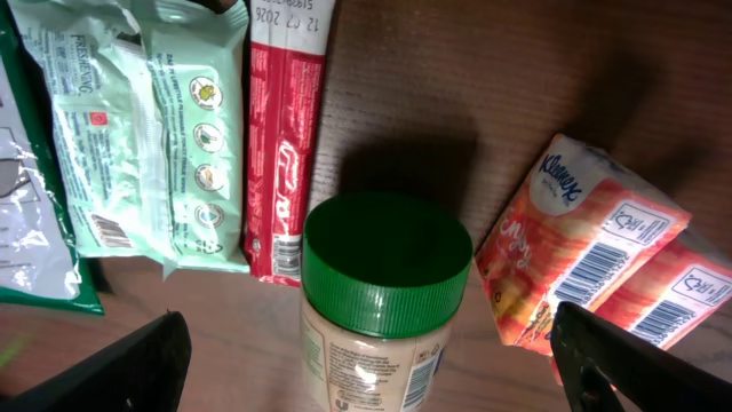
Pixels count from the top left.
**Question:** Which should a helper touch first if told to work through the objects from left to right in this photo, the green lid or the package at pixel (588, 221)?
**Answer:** the green lid

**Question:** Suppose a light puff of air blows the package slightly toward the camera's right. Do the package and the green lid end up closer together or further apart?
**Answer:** further apart

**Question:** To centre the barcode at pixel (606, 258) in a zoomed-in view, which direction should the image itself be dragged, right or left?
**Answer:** left

